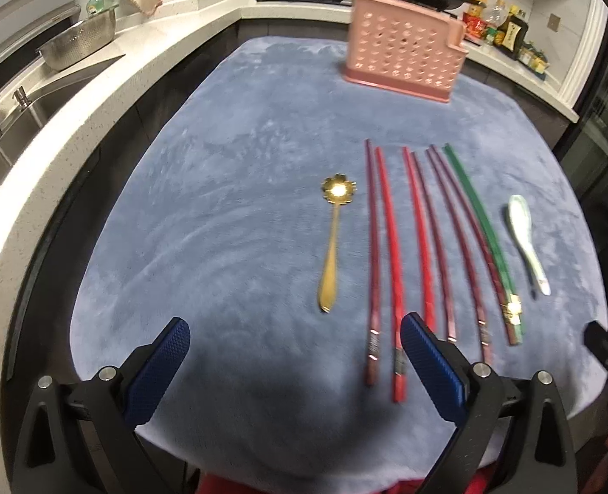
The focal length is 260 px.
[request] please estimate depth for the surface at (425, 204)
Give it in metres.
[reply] Somewhere near 0.231 m.
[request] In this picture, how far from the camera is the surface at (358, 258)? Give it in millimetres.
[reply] Maybe 202 mm.
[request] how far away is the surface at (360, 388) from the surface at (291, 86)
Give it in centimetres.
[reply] My estimate is 36.7 cm.
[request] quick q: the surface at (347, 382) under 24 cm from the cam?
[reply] yes
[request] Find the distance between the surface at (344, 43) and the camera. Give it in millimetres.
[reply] 435 mm.
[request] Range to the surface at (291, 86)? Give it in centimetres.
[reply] 32.1 cm.
